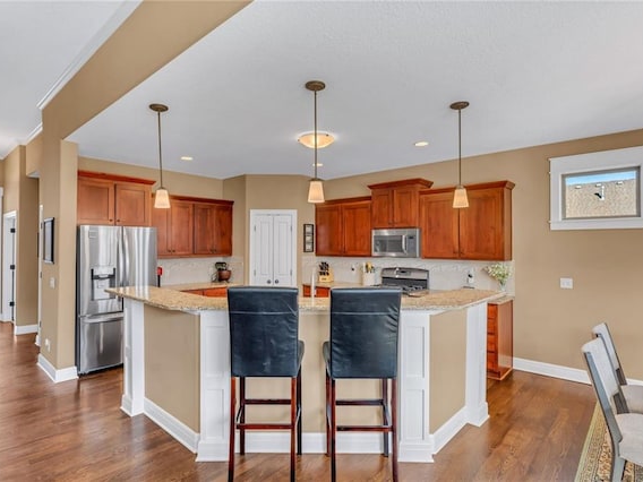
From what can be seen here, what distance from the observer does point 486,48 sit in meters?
2.26

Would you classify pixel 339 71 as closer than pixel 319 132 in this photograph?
Yes

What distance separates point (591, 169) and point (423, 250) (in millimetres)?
2120

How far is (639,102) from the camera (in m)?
3.15

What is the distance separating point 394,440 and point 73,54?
415cm

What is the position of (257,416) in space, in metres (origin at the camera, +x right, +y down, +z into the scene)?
(-0.47, 1.28, 2.61)

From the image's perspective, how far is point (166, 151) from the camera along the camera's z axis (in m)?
4.62

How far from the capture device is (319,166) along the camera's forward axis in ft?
18.5

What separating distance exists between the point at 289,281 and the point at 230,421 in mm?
3784

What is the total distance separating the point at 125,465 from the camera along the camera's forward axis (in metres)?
2.43

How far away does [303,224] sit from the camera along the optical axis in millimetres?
6203

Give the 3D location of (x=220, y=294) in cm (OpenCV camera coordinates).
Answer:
(-164, 87, 577)

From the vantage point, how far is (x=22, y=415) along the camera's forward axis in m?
3.12

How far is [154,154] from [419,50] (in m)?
3.82

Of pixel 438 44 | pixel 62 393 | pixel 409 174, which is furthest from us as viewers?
pixel 409 174

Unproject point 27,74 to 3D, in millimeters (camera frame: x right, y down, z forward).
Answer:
(-2944, -1673, 3556)

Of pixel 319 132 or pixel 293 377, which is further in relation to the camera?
pixel 319 132

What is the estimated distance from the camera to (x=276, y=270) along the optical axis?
607 centimetres

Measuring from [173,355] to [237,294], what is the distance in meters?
1.06

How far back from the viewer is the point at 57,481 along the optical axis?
2264mm

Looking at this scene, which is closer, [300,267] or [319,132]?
[319,132]

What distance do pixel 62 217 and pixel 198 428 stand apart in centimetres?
292

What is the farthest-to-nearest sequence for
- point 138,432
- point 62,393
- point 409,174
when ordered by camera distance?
1. point 409,174
2. point 62,393
3. point 138,432
